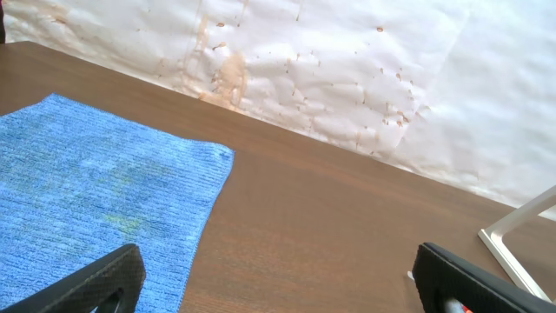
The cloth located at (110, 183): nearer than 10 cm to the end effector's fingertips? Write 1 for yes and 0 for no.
0
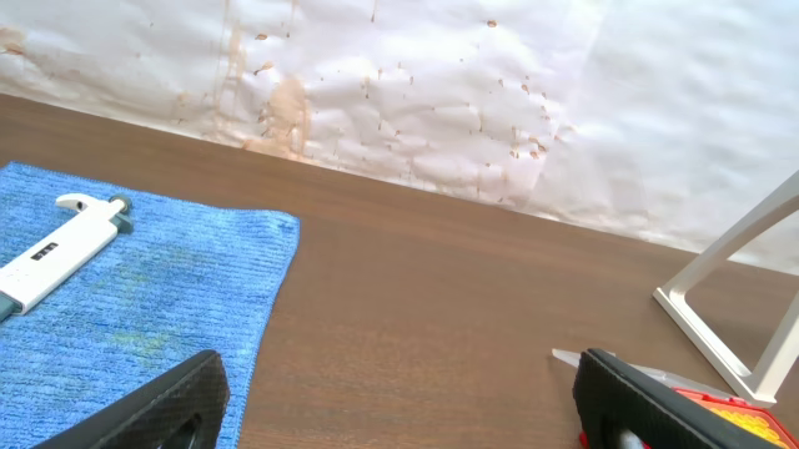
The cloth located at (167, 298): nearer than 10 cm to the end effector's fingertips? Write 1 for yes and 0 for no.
0
